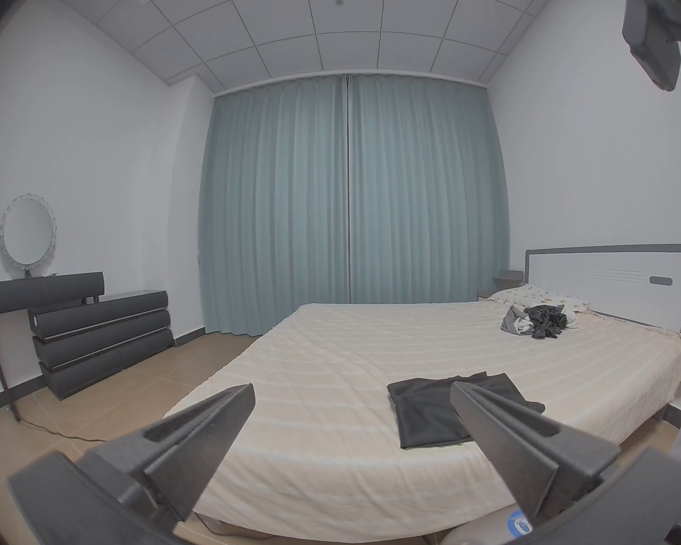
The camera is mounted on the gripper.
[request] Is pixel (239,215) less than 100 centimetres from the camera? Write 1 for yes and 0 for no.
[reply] 0
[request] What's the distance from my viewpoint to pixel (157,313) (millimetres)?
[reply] 1577 millimetres
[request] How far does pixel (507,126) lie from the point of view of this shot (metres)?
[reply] 1.631 metres
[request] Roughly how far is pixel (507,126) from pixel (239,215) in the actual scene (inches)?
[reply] 118.4 inches
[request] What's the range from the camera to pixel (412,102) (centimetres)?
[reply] 189.0 centimetres
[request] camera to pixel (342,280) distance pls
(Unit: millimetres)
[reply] 2024 millimetres
